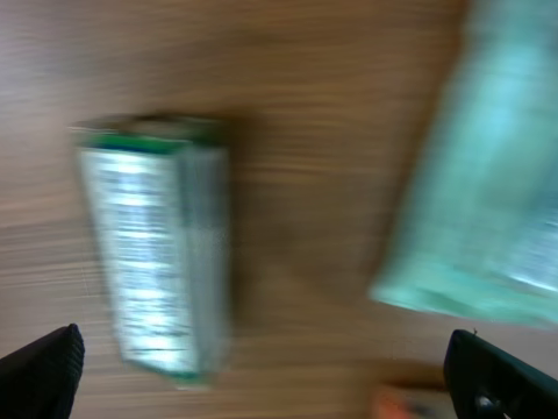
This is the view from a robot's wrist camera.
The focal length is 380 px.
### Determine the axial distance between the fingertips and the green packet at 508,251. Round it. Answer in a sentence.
Counting only the direction the gripper points, the green packet at 508,251 is ahead of the jaw tips by 6 centimeters.

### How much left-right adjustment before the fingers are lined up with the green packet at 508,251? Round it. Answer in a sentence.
The left/right displacement of the green packet at 508,251 relative to the tool tip is 10 centimeters right.

